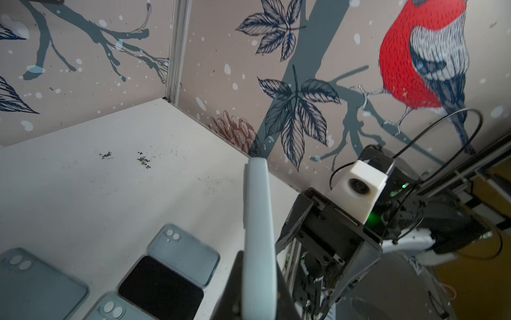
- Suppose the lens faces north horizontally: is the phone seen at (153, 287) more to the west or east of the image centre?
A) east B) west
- B
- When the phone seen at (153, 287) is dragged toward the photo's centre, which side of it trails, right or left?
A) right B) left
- B
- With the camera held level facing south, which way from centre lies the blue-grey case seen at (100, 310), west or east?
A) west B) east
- B
